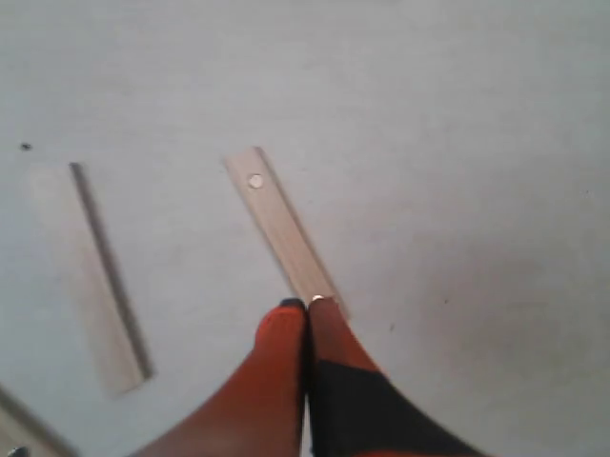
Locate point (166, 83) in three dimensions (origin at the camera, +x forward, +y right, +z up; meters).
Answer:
(0.244, -0.071, 0.064)

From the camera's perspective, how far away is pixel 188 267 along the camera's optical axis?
0.779 feet

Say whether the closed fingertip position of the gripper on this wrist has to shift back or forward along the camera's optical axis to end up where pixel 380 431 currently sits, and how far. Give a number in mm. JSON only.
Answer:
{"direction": "back", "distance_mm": 55}

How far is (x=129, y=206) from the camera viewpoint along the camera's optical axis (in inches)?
9.10

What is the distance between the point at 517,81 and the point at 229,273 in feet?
0.774

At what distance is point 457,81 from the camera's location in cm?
30.7

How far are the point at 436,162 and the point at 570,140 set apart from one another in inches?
4.56

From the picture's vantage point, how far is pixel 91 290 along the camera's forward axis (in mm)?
221

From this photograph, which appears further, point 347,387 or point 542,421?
point 542,421

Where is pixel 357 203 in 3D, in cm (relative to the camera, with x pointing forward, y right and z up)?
(27.5, 3.2, 0.2)

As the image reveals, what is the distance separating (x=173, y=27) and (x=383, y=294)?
0.187 m

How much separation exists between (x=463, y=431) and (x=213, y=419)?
0.266 meters

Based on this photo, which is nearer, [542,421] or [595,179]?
[542,421]

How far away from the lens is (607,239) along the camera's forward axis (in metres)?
0.341

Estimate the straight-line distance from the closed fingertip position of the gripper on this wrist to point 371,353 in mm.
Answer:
162

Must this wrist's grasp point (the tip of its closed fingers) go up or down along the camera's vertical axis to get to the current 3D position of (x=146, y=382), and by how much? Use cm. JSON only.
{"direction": "down", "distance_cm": 5.2}

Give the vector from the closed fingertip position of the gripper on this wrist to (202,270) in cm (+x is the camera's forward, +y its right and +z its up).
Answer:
(12.0, -5.3, -0.1)

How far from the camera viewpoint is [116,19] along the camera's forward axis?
239mm

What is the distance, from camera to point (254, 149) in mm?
256

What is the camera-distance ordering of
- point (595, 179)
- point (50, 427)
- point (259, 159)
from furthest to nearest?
point (595, 179) > point (259, 159) > point (50, 427)

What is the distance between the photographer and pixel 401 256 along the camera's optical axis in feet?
0.922

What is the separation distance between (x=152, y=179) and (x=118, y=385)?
0.324ft

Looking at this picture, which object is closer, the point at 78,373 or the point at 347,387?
the point at 347,387

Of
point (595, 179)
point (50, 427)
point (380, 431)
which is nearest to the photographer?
point (380, 431)

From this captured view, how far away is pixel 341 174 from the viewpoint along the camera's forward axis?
273 millimetres

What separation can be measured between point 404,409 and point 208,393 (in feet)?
0.611

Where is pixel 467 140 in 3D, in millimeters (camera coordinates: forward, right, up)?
(306, 106, 43)
